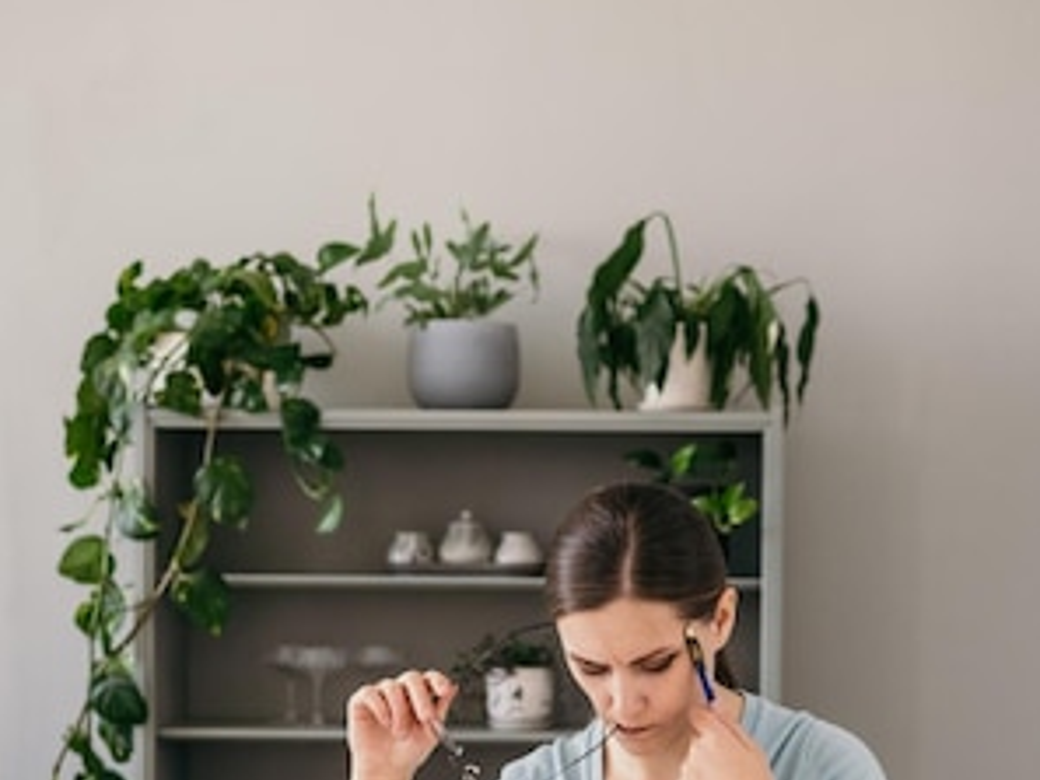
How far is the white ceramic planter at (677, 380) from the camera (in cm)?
378.7
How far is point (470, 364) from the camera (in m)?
3.832
